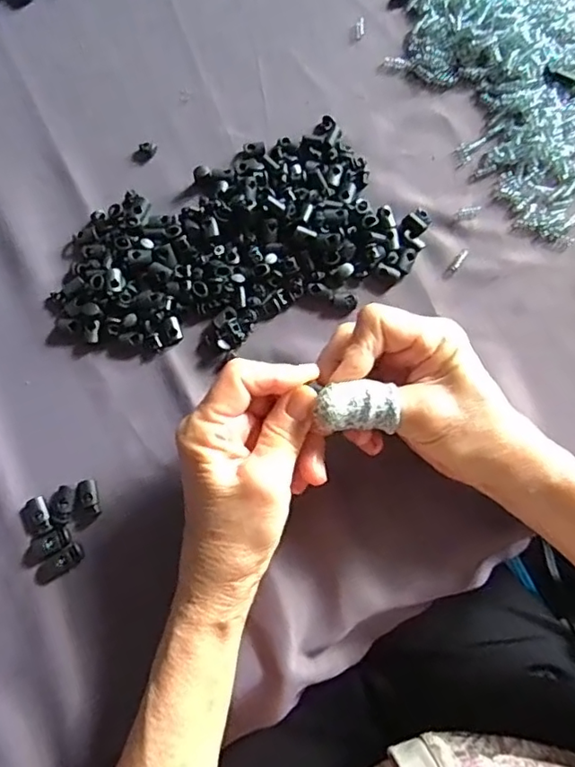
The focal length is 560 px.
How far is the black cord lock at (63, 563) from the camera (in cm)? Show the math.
Opposite edges: (38, 579), (83, 548)
True span ~ 3.0 cm
Span in pixels = sqrt((83 - 38)**2 + (579 - 548)**2) = 55 px
Depth = focal length * true span / span in pixels = 560 * 3.0 / 55 = 30.5 cm
